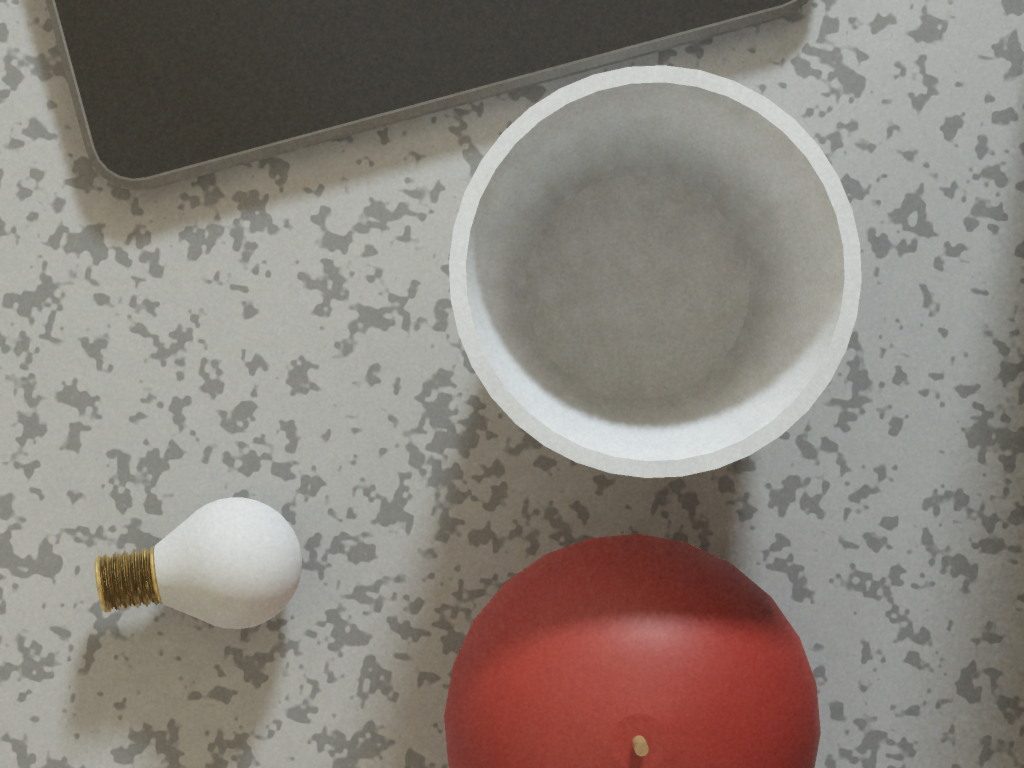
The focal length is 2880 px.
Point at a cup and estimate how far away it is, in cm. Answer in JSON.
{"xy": [655, 271], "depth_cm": 58.2}
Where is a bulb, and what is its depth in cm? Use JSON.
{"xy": [211, 567], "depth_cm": 56.0}
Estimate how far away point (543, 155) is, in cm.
53.4
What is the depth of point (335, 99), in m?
0.578
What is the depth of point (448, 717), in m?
0.544
